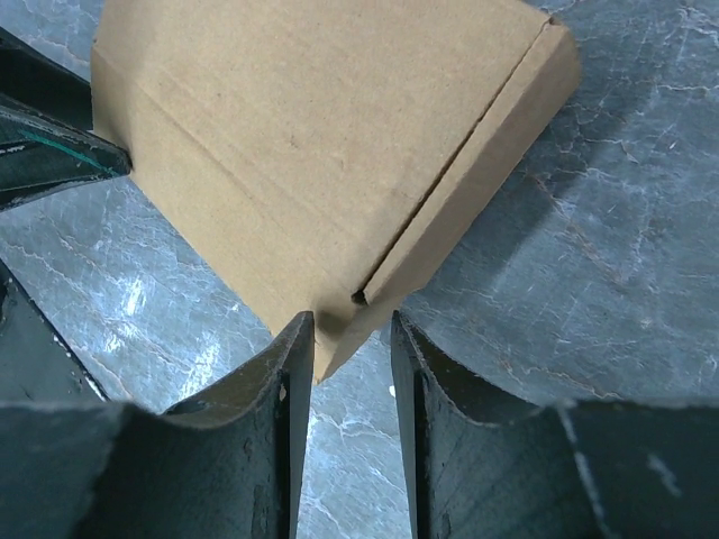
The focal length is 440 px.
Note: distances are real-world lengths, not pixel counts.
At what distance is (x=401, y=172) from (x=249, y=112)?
63 millimetres

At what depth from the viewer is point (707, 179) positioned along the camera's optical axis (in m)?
0.136

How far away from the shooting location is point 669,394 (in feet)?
0.472

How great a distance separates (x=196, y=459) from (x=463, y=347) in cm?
14.3

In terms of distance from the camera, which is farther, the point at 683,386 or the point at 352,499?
the point at 352,499

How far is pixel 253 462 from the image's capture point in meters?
0.069

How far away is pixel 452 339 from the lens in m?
0.178

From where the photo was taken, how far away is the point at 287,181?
145 millimetres

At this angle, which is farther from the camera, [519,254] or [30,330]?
[30,330]

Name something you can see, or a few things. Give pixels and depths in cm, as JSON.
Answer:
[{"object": "box", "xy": [303, 124], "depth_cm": 14.0}]

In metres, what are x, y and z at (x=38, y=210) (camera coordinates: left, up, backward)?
(0.239, 0.045, -0.326)

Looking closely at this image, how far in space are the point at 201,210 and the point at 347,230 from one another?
7.5 cm

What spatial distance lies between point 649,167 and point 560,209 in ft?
0.098

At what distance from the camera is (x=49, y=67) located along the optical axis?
0.209 m

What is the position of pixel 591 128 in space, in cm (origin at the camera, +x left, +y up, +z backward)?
(-8.1, 4.9, -15.0)

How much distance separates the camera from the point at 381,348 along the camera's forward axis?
0.194 meters

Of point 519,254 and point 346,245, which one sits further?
point 519,254

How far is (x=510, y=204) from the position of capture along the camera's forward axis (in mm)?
164
